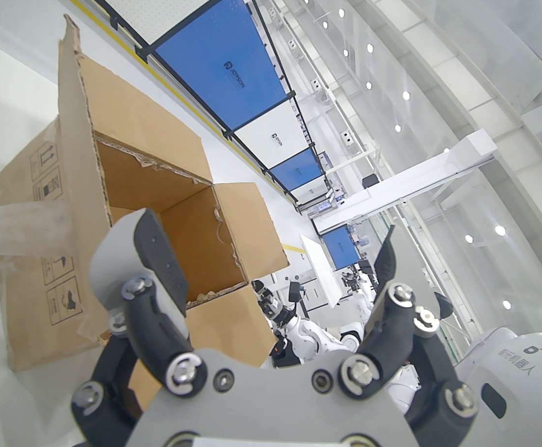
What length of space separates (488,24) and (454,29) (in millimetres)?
682

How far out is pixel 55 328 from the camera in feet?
0.672

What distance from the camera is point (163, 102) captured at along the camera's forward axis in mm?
2129

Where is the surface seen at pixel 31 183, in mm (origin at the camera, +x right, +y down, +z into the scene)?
(-251, -42, 232)

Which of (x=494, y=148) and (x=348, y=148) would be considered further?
(x=348, y=148)

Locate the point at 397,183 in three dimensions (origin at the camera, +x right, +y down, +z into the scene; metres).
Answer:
(2.806, -0.886, 5.098)

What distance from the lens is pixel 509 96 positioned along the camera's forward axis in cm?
341.9

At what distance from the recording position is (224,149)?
10.298 ft

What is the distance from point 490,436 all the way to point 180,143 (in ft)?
2.071

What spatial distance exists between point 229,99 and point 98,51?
5.055 feet

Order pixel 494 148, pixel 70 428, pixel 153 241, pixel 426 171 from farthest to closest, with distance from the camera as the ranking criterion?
pixel 426 171
pixel 494 148
pixel 70 428
pixel 153 241

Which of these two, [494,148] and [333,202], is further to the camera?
[333,202]

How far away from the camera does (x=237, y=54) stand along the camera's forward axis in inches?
93.70

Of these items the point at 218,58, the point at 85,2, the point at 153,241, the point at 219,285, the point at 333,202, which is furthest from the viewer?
the point at 333,202

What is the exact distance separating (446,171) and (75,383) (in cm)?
565.0

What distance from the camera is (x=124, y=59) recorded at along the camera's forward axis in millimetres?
1801

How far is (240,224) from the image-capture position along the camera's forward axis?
1.695ft

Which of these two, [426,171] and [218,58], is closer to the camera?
[218,58]

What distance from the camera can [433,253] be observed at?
239.57 inches

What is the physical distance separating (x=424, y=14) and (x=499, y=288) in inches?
234.90

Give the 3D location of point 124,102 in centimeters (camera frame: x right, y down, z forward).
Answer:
(-22.1, -18.1, 33.6)

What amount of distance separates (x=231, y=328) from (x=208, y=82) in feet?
9.576

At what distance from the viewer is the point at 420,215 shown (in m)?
6.255
